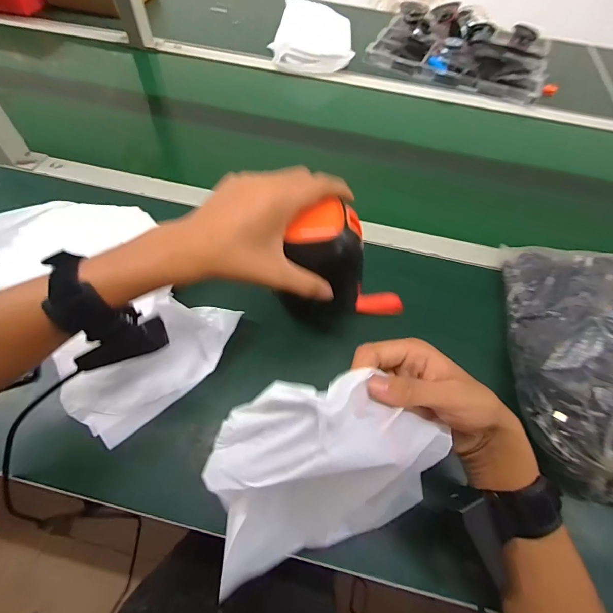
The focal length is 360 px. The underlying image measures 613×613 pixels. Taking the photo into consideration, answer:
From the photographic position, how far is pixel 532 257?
0.481 m

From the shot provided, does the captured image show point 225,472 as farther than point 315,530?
No

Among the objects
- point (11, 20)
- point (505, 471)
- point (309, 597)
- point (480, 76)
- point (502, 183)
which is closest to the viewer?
point (505, 471)

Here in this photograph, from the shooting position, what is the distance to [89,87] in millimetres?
1090

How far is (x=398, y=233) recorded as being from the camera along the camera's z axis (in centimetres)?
55.5

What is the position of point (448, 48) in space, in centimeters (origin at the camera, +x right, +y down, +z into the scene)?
(34.1, -61.8, 86.1)

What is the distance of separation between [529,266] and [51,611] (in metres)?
1.344

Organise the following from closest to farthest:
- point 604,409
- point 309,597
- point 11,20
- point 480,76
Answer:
point 604,409 < point 309,597 < point 480,76 < point 11,20

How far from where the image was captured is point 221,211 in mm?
284

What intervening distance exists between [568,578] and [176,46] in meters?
1.112

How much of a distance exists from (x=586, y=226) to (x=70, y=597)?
1.434m

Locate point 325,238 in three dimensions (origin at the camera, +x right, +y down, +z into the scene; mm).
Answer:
(16, -58, 308)

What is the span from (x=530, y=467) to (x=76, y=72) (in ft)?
4.588

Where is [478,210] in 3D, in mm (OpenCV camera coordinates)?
(325, -183, 683)

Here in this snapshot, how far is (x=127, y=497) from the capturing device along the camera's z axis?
1.376 ft

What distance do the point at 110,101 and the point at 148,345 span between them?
117.2 cm

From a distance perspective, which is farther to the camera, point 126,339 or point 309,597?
point 309,597

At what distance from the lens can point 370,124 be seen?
89.2 cm

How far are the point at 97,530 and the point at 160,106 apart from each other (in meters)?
1.177

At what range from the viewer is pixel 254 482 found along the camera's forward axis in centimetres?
22.8

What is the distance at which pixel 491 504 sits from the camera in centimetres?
28.3

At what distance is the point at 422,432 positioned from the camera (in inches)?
10.62
